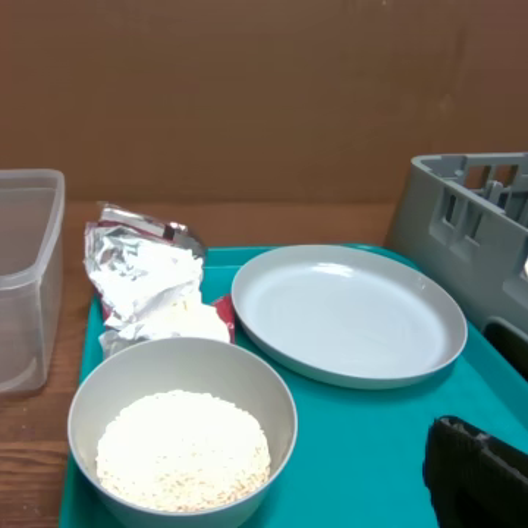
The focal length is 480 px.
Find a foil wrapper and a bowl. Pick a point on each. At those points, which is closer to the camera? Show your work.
Foil wrapper: pixel (145, 254), depth ~ 38.8 cm
Bowl: pixel (188, 364), depth ~ 30.3 cm
Comparison: 30.3 < 38.8
Closer: bowl
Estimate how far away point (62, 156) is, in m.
0.595
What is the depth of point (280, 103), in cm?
57.1
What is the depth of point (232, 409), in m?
0.293
